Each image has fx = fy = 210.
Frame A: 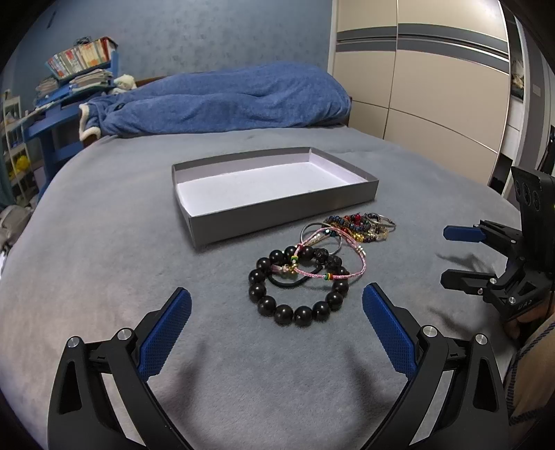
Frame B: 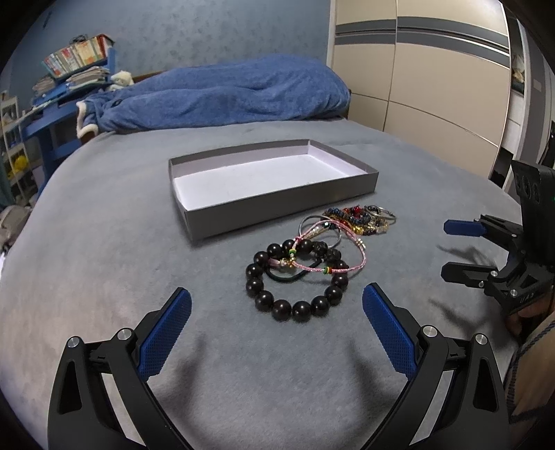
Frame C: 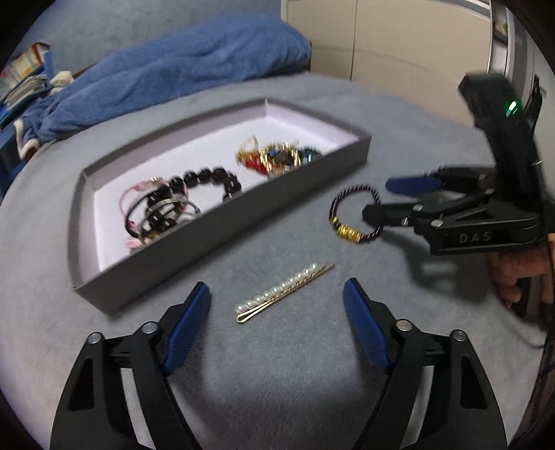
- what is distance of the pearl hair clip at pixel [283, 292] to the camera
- 12 centimeters.
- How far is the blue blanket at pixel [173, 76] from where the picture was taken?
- 60 centimeters.
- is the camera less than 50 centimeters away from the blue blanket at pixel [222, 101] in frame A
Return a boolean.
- False
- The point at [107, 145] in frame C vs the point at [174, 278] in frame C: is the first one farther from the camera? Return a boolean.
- True
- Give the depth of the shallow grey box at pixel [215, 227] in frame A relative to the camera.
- 20 centimeters.
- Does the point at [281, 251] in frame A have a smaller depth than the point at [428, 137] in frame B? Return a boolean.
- True
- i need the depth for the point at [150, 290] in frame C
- 12 centimeters.
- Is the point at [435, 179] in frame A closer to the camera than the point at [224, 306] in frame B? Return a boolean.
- False
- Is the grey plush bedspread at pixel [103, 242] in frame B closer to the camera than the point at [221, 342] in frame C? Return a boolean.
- False
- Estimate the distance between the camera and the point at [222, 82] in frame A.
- 92 centimeters.
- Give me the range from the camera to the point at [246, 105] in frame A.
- 88 centimeters.
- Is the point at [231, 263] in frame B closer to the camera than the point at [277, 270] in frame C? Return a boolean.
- False
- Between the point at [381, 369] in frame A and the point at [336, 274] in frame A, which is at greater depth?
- The point at [336, 274] in frame A.
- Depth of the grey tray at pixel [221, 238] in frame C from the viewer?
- 14 centimeters.
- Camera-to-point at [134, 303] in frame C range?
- 11 centimeters.
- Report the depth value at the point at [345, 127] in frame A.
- 103 centimeters.
